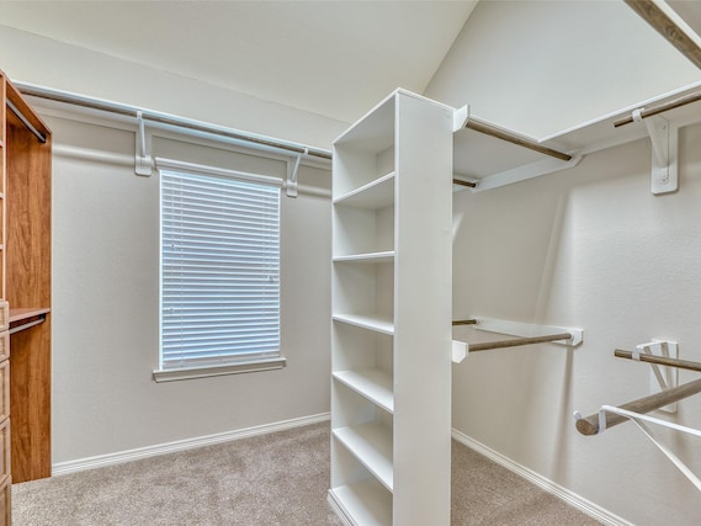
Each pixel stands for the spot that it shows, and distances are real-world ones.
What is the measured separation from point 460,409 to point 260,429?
57.2 inches

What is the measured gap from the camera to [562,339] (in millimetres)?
1728

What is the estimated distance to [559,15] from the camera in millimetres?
1875

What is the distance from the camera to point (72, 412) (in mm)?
2023

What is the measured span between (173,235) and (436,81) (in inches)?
89.5

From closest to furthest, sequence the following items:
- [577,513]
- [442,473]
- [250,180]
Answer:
[442,473], [577,513], [250,180]

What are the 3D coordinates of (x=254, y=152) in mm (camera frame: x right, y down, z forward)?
(-692, -799, 2486)

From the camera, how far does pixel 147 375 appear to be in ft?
7.27

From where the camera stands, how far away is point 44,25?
1.91m

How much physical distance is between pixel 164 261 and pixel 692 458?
286 centimetres

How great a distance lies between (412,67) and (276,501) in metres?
3.01

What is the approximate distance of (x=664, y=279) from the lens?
1.48m

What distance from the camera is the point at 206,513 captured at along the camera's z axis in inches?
67.4

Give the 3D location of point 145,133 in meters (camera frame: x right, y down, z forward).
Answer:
(-1.30, -0.82, 2.18)

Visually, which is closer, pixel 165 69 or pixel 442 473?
pixel 442 473

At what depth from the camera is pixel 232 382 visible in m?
2.46

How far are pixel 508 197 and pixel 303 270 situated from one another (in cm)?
153

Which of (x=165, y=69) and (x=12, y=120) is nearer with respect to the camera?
(x=12, y=120)

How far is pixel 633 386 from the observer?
157 centimetres

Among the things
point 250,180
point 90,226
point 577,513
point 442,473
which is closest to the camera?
point 442,473

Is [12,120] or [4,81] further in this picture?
[12,120]

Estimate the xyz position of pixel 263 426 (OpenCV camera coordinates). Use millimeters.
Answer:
(-646, 1210, 2552)

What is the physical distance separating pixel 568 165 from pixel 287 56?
1.90 metres
